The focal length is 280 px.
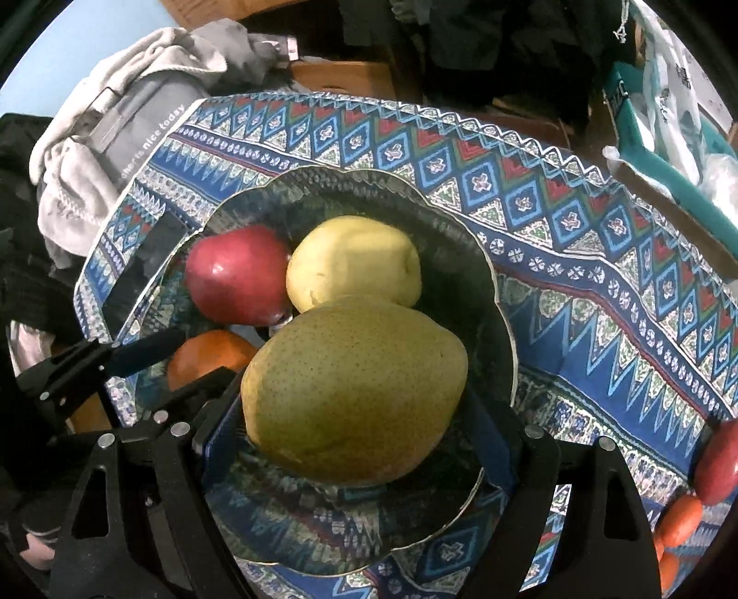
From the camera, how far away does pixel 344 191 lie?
0.168 metres

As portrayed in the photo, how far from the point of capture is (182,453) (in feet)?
0.195

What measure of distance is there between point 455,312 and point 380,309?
5.1 centimetres

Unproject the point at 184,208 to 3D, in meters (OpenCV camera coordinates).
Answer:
(-0.203, -0.106, 0.278)

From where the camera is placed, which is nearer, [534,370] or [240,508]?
[534,370]

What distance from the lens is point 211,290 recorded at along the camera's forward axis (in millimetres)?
151

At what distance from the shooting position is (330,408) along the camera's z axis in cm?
7.8

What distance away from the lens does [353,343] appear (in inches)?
3.36

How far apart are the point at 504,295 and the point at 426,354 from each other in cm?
9.3

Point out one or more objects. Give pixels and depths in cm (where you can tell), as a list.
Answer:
- big green pear (355,392): 7.9 cm
- patterned tablecloth (577,277): 12.5 cm
- plate (496,316): 10.9 cm
- grey fabric (139,120)

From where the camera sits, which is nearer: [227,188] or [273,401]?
[273,401]

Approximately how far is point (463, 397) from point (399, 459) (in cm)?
3.3

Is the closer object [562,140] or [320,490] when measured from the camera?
[320,490]

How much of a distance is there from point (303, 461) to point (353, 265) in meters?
0.085

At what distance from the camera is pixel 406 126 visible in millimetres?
201

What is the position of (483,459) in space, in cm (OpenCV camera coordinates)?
(4.1, 5.3, 7.6)

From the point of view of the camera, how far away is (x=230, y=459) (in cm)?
7.8

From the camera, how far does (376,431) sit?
7.9 centimetres
